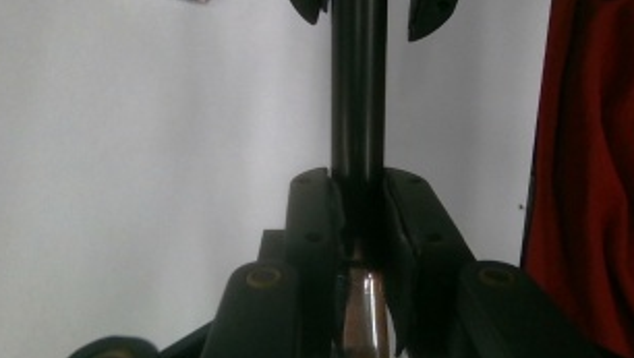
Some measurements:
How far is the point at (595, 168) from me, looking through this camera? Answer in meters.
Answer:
That's 0.226 meters.
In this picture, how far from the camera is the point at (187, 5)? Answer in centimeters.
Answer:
About 16.8 centimeters from the camera.
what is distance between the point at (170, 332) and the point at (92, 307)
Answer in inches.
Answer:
Estimated: 1.1 inches.
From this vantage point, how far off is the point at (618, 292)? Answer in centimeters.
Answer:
Depth: 22.3 centimeters.
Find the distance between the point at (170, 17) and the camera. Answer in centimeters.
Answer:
16.6 centimeters, roughly.
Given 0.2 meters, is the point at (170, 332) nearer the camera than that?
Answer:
yes
